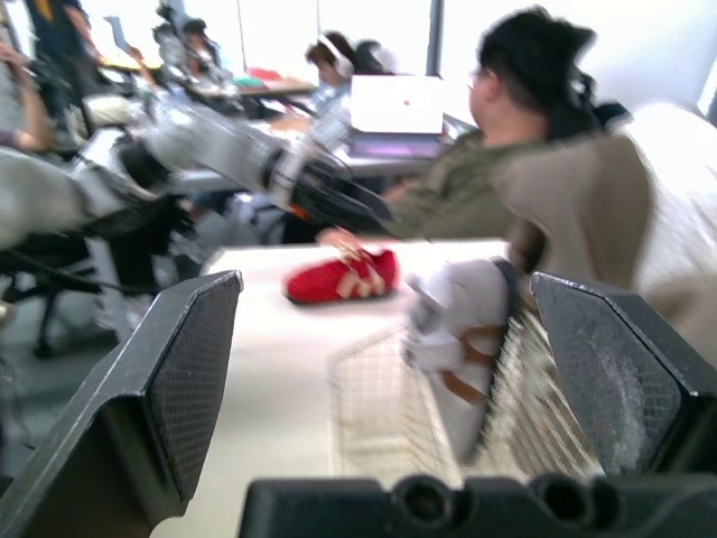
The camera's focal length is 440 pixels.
the shoe near (362, 275) estimated length - 15.8 centimeters
width of the shoe near (362, 275) - 6.0 centimeters
